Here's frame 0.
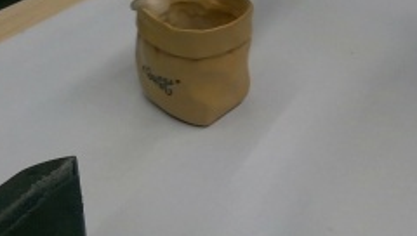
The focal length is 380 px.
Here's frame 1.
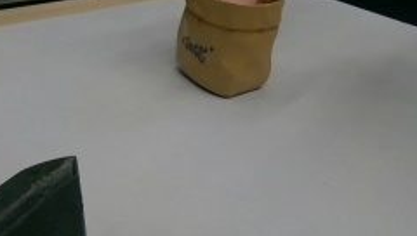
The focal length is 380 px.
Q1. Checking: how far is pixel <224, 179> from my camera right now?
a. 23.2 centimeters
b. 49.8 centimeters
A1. a. 23.2 centimeters

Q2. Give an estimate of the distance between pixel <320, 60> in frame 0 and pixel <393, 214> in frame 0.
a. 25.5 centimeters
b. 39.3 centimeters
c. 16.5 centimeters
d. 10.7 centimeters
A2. c. 16.5 centimeters

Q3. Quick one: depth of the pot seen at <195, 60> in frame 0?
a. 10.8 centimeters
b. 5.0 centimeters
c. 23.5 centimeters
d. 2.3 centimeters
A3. c. 23.5 centimeters

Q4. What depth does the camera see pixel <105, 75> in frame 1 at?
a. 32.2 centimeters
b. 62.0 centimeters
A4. a. 32.2 centimeters

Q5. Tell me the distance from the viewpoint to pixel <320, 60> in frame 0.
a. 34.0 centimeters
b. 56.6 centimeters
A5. a. 34.0 centimeters

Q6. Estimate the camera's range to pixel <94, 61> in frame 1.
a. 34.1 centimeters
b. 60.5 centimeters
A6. a. 34.1 centimeters

